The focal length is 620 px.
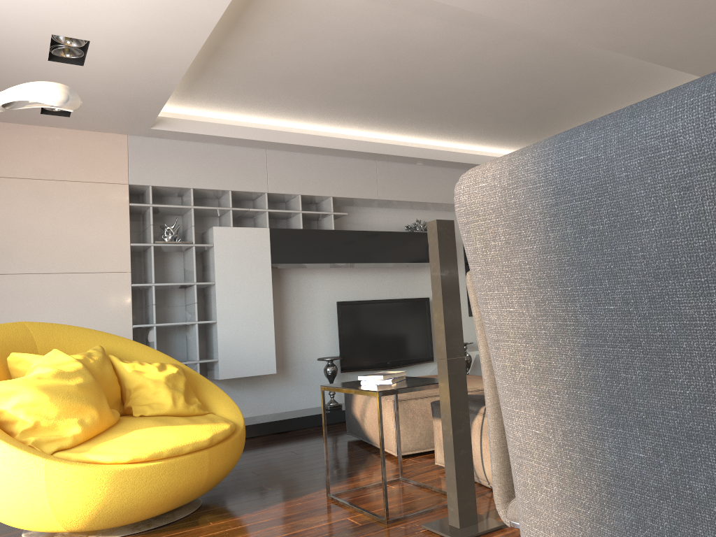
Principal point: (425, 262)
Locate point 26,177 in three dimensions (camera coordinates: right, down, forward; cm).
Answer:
(-291, -62, 448)

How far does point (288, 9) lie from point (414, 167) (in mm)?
3018

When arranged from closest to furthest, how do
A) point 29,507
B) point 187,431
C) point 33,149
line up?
1. point 29,507
2. point 187,431
3. point 33,149

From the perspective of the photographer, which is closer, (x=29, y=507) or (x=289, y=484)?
(x=29, y=507)

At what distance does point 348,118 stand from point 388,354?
238 centimetres

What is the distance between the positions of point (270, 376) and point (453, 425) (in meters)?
3.59

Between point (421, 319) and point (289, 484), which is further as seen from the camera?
point (421, 319)

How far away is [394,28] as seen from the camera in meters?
3.85

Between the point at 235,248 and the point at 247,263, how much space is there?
0.17m

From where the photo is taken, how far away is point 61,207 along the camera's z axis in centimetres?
459

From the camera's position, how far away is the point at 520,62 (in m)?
4.52

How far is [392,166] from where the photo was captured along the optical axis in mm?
6287

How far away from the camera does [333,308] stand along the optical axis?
614 centimetres

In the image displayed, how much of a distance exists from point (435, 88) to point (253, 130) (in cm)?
162

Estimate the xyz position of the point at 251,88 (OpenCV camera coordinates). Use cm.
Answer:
(-131, -131, 463)

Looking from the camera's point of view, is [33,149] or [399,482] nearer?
[399,482]

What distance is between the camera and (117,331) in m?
4.69

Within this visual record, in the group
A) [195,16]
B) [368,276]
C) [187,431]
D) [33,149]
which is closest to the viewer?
[187,431]

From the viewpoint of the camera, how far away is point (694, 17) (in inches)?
141

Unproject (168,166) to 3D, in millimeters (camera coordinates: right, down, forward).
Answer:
(-2113, -791, 5050)

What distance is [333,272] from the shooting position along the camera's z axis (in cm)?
620

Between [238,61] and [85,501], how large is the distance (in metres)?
2.88

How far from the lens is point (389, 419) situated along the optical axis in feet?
12.8
